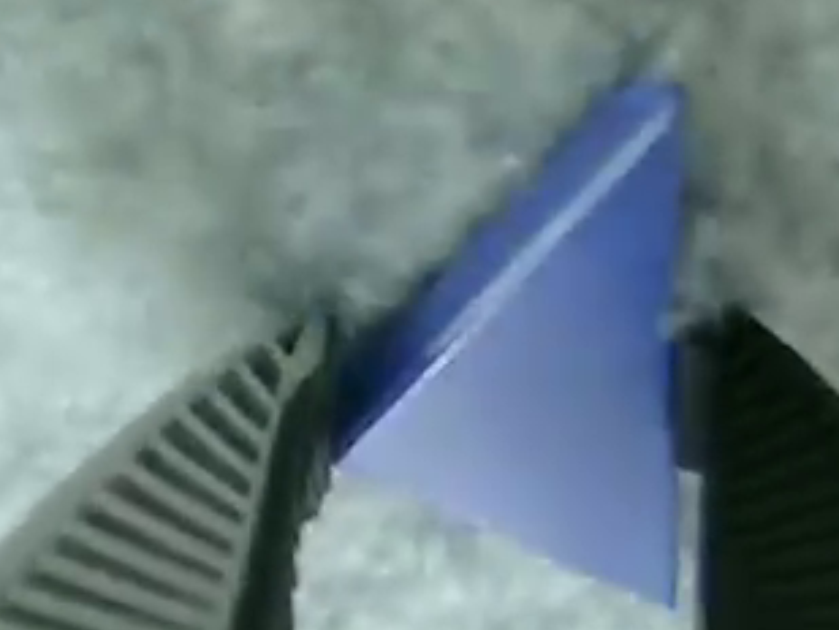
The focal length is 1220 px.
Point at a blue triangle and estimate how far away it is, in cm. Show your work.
Location: (514, 400)
Edges: (364, 337), (665, 343)
Size in the image = sqrt((665 - 364)^2 + (343 - 337)^2) = 301 px
Real size: about 2.8 cm
Distance from the camera = focal length * real size / size in the image = 1220 * 2.8 / 301 = 11.3 cm
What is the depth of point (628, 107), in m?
0.102
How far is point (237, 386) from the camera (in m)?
0.108
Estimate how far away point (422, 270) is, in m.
0.111
